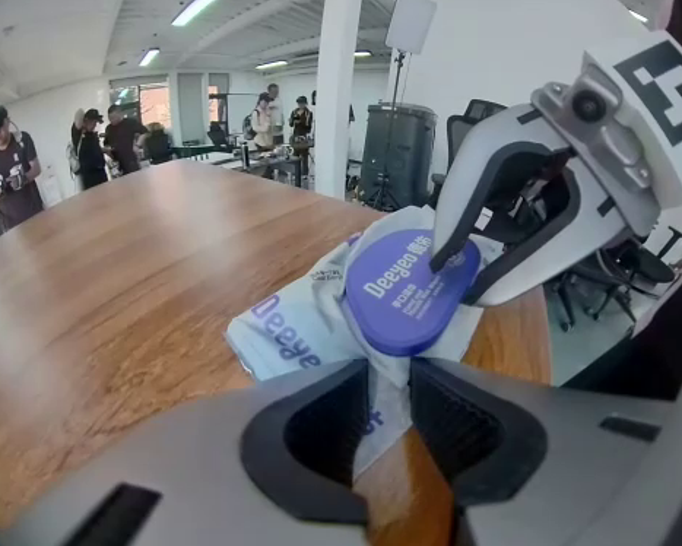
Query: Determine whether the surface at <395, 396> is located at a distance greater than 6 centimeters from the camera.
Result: Yep.
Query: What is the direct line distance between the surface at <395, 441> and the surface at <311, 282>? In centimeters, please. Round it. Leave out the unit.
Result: 9
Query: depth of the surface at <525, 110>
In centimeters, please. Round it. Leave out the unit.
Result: 8
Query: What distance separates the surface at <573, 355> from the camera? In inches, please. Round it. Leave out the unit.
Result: 32
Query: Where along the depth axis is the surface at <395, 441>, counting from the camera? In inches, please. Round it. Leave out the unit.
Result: 3
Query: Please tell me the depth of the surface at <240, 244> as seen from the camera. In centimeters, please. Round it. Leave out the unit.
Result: 22
